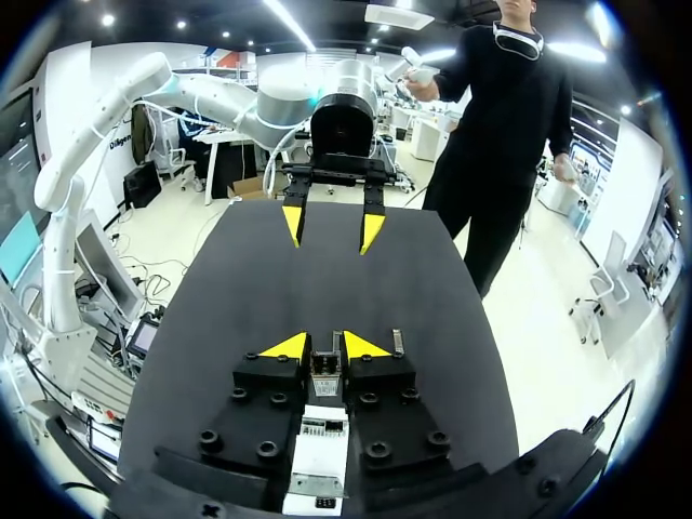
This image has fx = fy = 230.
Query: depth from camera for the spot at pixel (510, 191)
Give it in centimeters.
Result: 58.6cm
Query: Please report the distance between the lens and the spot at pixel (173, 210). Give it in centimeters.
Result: 210.0cm
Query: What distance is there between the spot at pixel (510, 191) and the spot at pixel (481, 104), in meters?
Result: 0.310m
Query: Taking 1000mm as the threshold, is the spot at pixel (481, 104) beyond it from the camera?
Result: no
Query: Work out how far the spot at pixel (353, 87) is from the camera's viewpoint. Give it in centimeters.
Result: 21.7cm
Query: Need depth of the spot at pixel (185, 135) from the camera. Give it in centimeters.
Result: 191.5cm
